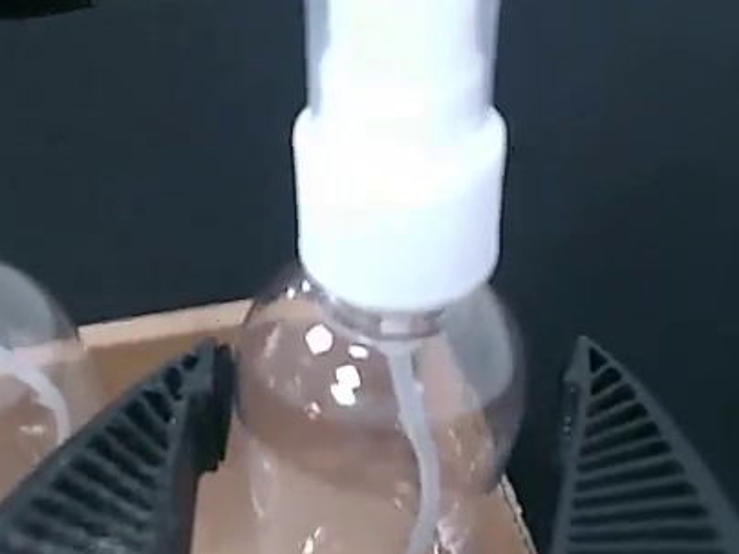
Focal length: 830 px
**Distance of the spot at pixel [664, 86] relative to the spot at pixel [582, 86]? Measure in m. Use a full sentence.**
Measured point to point, the spot at pixel [582, 86] and the spot at pixel [664, 86] are 0.029 m apart.

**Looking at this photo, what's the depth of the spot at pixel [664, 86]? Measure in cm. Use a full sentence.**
From where the picture was taken, the spot at pixel [664, 86] is about 29.8 cm away.

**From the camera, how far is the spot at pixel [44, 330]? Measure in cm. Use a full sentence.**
The distance between the lens and the spot at pixel [44, 330] is 12.7 cm.

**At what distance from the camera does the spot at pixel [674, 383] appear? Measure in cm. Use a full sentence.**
Along the camera's viewing axis, the spot at pixel [674, 383] is 22.3 cm out.

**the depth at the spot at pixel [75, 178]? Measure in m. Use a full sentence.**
Measured from the camera, the spot at pixel [75, 178] is 0.269 m away.

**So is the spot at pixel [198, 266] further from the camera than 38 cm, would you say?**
No.

